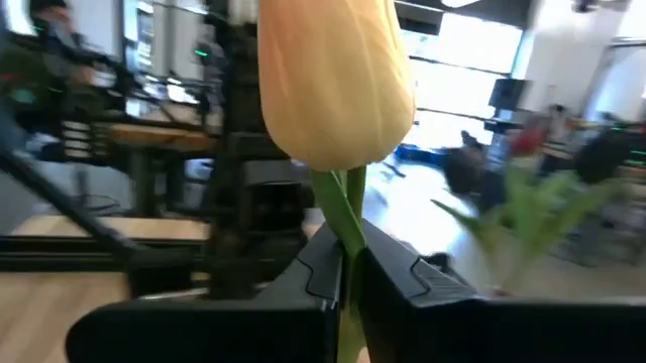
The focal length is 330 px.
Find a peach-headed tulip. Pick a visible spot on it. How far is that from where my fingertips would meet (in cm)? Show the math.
Where the fingertips would meet: pixel (353, 234), depth ≈ 10.9 cm
Peach-headed tulip: pixel (337, 102), depth ≈ 7.8 cm
Forward = object depth − fingertip depth = 7.8 − 10.9 = -3.1 cm
Right of the fingertips ≈ -0.7 cm
Down from the fingertips ≈ -3.6 cm
Distance = √(forward² + right² + down²) = √((-3.1)² + (-0.7)² + (-3.6)²) = 4.8 cm
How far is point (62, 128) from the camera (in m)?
1.447
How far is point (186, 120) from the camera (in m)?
1.628
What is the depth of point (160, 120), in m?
1.600
